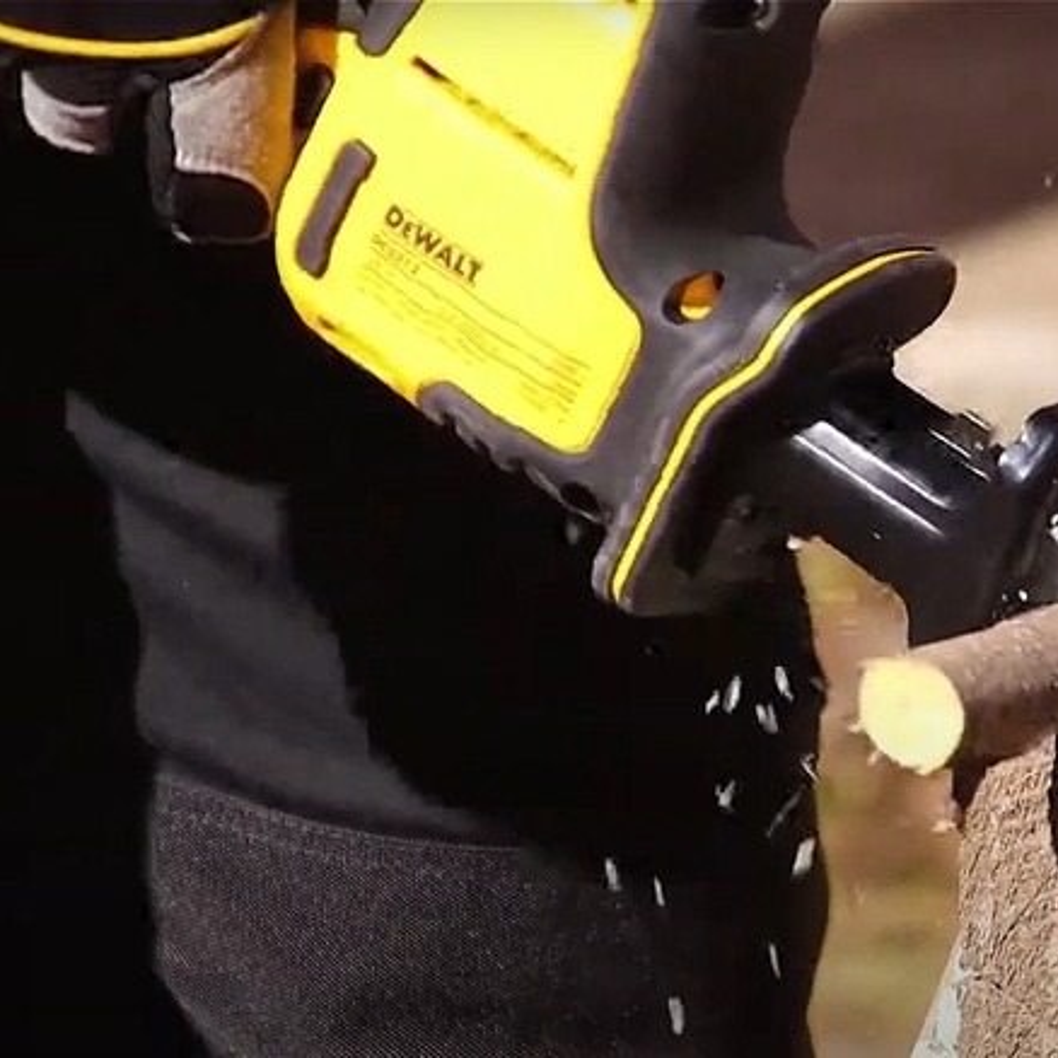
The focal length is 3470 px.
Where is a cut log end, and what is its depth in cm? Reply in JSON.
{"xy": [911, 713], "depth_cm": 87.0}
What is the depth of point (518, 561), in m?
1.167
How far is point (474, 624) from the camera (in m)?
1.171
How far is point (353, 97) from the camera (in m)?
0.998
